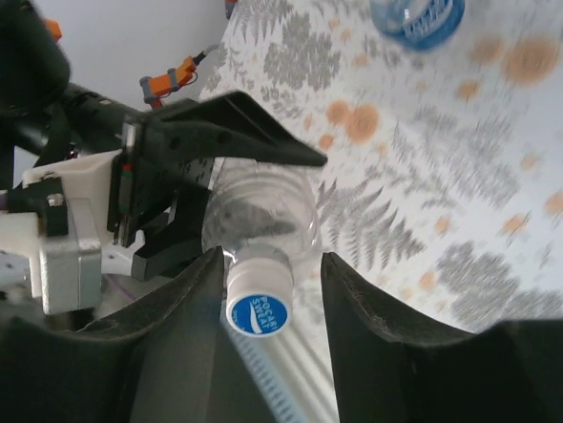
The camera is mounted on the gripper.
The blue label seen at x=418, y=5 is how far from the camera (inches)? About 10.8 inches.
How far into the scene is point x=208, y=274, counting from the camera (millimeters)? About 114 millimeters.
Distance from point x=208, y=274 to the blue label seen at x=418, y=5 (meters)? About 0.265 meters.
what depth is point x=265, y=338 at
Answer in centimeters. About 54.6 centimeters.
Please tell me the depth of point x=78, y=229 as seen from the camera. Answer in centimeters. About 16.0 centimeters.
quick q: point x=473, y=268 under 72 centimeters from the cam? Yes.
